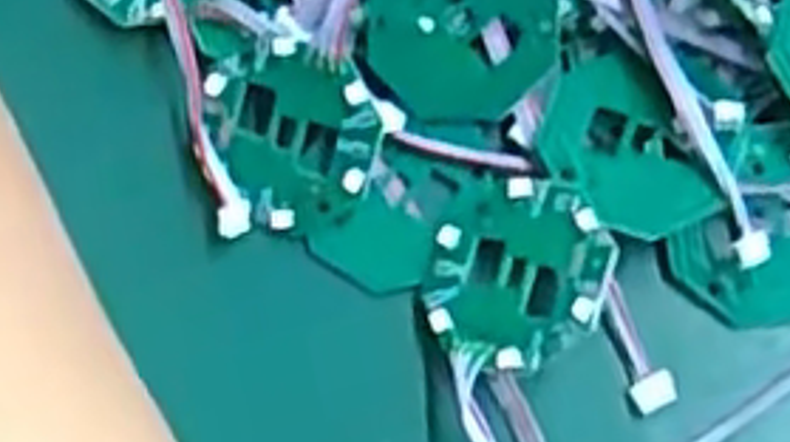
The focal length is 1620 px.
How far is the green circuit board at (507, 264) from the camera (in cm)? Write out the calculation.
Edges: (424, 274), (613, 273)
Physical size ~ 3.3 cm
Size in the image = sqrt((613 - 424)**2 + (274 - 273)**2) = 189 px
Depth = focal length * physical size / size in the image = 1620 * 3.3 / 189 = 28.3 cm
